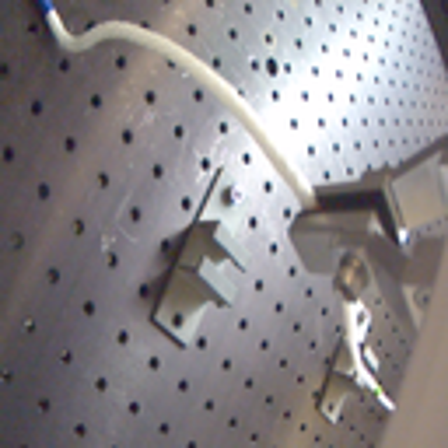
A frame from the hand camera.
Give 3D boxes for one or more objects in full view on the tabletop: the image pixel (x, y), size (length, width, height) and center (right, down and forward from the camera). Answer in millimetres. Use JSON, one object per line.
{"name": "gray metal bracket", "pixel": [197, 278], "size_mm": [86, 32, 28], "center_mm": [-7, 16, 228]}

